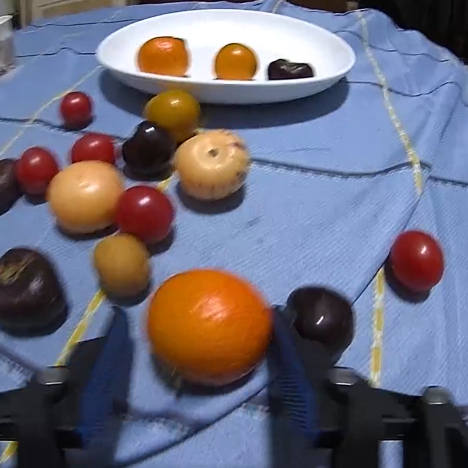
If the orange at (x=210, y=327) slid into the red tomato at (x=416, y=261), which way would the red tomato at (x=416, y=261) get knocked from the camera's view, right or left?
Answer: right
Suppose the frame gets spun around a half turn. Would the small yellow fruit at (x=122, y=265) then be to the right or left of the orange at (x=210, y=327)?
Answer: right
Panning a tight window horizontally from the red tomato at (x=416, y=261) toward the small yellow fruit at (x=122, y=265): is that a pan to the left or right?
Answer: left
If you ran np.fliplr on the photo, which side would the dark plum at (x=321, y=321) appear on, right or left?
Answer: left
